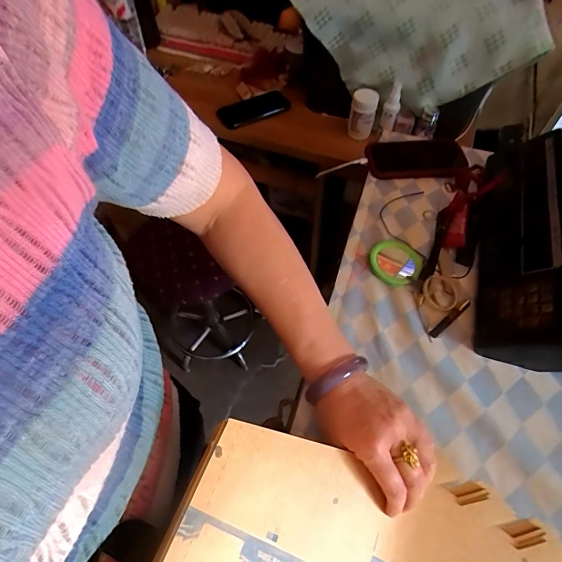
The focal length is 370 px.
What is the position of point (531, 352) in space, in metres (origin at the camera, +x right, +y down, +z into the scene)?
(0.263, 0.075, 0.388)

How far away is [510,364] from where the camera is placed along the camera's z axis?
0.42 m

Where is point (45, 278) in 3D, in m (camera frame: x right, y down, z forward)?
(-0.101, -0.001, 0.159)

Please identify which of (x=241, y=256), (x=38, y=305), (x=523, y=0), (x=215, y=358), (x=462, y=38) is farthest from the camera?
(x=215, y=358)

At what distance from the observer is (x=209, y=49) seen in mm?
1149

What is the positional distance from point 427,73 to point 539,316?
0.60m

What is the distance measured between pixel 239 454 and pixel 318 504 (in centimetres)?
8.1

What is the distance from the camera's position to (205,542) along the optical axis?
0.825 feet

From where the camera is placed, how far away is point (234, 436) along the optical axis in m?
0.28

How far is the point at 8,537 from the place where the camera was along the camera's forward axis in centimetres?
14.6

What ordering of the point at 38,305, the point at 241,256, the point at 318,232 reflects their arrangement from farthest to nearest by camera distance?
the point at 318,232 > the point at 241,256 > the point at 38,305

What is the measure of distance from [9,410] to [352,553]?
286 millimetres

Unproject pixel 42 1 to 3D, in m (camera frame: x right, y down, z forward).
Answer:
(-0.110, -0.129, 0.171)

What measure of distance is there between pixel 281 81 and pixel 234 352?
33.45 inches

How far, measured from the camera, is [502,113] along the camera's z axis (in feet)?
3.41

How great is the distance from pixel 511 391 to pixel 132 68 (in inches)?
18.09

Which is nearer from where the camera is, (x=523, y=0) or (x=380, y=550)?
(x=380, y=550)

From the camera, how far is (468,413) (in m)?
0.39

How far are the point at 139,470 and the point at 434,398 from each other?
29.5 centimetres

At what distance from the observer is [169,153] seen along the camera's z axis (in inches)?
10.40

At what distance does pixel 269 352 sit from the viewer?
135.2 cm

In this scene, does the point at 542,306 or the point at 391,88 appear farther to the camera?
the point at 391,88
